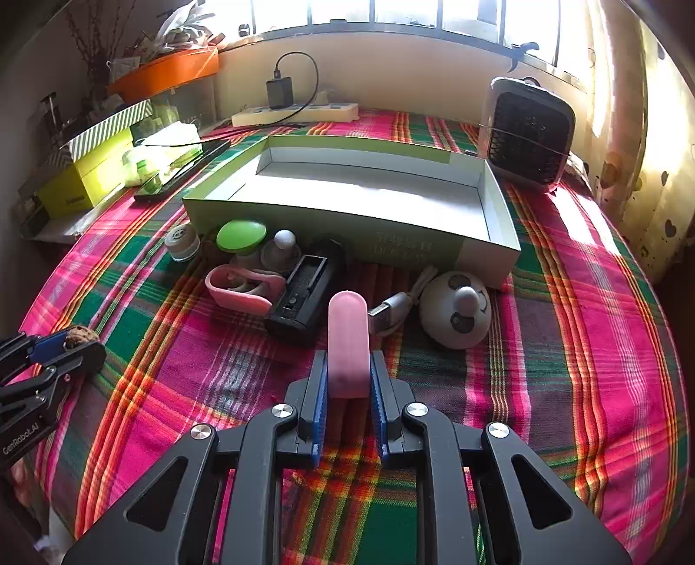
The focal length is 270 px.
Operator: Distance of the green lid at pixel (241,237) from the lens?
Robot: 15 centimeters.
Operator: Depth check: which is nearer the camera, the power strip at pixel (330,113) or the surface at (365,244)?
Robot: The surface at (365,244).
Operator: What depth would a depth sensor at the camera report for the black battery charger at pixel (304,291)?
Robot: 13 centimeters.
Operator: distance camera the surface at (151,108)
Robot: 33 centimeters.
Operator: What is the direct line distance between the power strip at pixel (330,113) and the pink rounded case at pixel (349,343)?
Robot: 45 centimeters.
Operator: Which is farther out, the small white jar at pixel (183,242) or the round white panda-face gadget at pixel (456,311)?
Robot: The small white jar.
Operator: What's the 3D distance the small dark-grilled fan at pixel (528,135) to the small white jar at pixel (183,242)?
Robot: 36 centimeters.
Operator: Which of the two, the pink rounded case at pixel (349,343) or the small dark-grilled fan at pixel (528,135), is further from the camera?
Robot: The small dark-grilled fan.
